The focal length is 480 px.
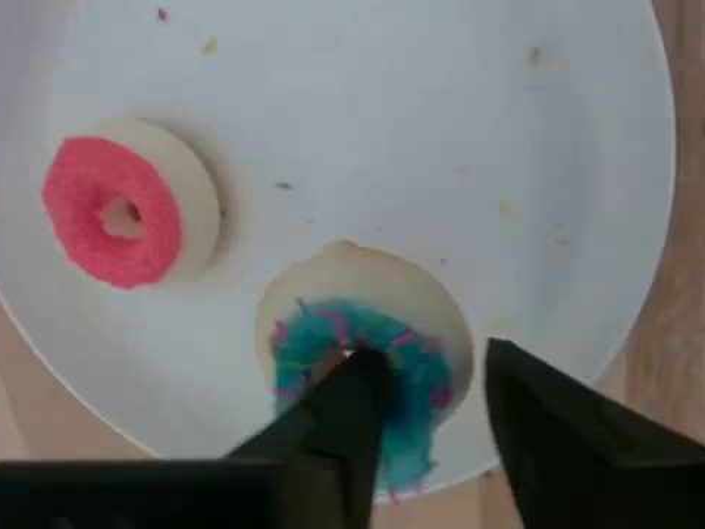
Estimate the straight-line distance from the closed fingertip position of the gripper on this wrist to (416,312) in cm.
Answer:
1.7

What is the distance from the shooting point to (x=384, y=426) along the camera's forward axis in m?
0.096

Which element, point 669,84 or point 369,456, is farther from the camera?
point 669,84

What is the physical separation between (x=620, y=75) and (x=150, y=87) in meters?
0.128

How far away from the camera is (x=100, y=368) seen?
16.5 centimetres

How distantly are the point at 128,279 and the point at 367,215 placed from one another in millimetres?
73

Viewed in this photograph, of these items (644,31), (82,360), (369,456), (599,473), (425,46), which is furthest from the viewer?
(82,360)

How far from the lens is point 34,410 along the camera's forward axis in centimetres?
20.1

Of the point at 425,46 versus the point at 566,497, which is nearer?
the point at 566,497

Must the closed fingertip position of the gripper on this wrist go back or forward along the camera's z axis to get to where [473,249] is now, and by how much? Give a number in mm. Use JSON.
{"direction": "forward", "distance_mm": 28}

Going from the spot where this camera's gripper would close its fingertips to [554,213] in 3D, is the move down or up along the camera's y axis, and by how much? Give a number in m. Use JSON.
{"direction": "up", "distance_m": 0.034}

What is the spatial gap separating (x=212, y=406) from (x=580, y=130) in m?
0.144

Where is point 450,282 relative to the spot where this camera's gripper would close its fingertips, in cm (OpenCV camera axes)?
(1.1, -1.5, 3.2)

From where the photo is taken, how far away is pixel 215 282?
0.157m

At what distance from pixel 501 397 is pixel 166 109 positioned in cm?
12.3

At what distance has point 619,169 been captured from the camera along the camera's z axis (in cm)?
11.5

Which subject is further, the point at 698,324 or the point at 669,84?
the point at 698,324

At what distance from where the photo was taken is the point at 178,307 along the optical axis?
0.161 metres

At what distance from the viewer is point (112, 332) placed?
0.164 m

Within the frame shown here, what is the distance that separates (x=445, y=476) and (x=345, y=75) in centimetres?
12.5

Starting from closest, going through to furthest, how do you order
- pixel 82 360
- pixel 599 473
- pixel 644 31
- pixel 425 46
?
pixel 599 473, pixel 644 31, pixel 425 46, pixel 82 360

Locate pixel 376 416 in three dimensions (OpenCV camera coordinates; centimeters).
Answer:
(0.4, 2.8, 8.6)

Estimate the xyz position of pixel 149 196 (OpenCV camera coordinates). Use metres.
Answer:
(-0.056, -0.019, 0.134)

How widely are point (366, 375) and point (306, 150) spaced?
3.13 inches

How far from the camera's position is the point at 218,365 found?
16.5 centimetres

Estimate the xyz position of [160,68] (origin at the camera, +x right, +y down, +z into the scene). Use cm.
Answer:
(-5.5, -5.7, 14.1)

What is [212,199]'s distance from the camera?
0.466 feet
